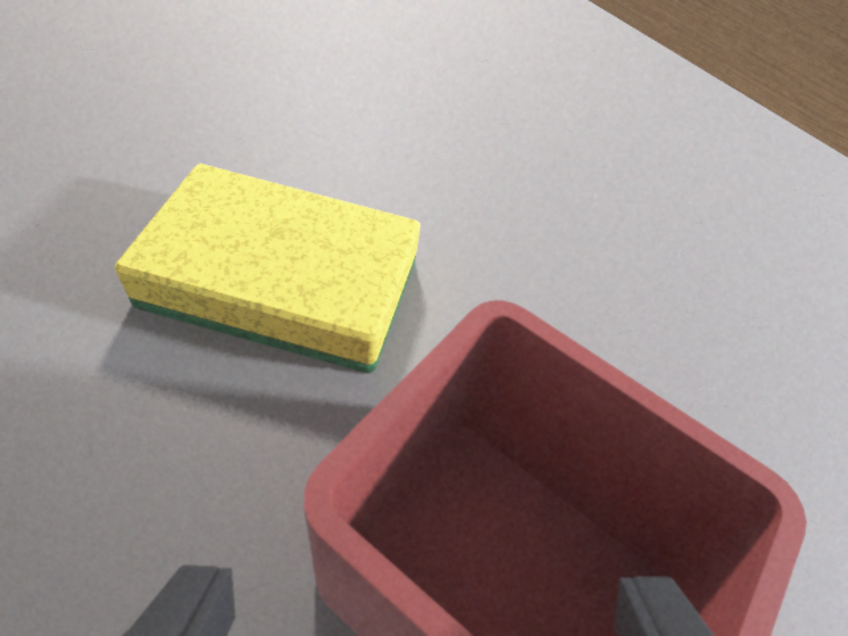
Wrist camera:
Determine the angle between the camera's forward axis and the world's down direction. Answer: approx. 38 deg
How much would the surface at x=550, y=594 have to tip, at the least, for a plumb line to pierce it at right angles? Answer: approx. 0 deg
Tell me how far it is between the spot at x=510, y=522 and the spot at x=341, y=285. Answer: approx. 4.2 inches
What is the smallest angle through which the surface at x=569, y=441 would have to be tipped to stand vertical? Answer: approx. 0 deg
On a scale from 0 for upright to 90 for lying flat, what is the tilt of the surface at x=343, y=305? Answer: approx. 90 deg
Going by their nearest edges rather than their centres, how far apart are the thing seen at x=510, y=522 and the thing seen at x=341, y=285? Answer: approx. 1.3 inches
